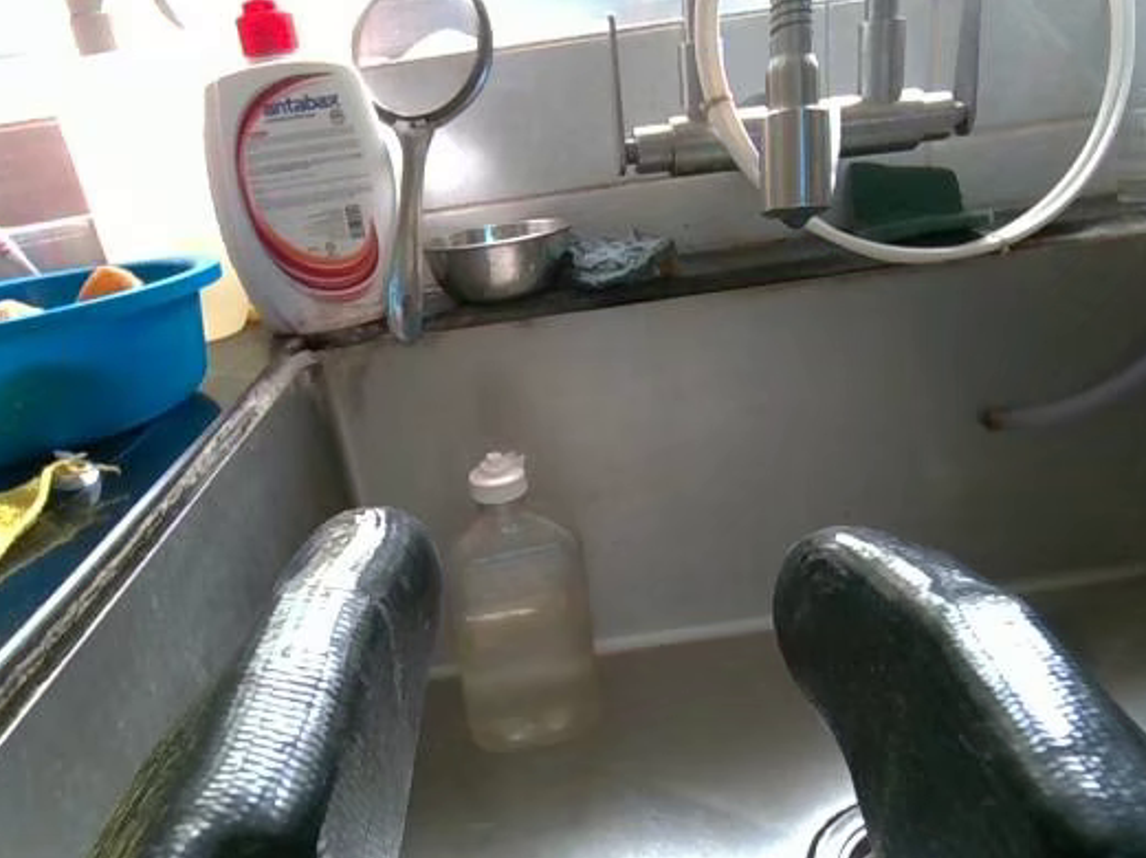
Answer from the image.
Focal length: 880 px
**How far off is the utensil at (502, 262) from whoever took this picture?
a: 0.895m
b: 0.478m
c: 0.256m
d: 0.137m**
b

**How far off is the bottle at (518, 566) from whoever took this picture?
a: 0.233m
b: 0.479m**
b

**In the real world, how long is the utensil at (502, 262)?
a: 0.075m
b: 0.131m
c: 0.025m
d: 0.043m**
a

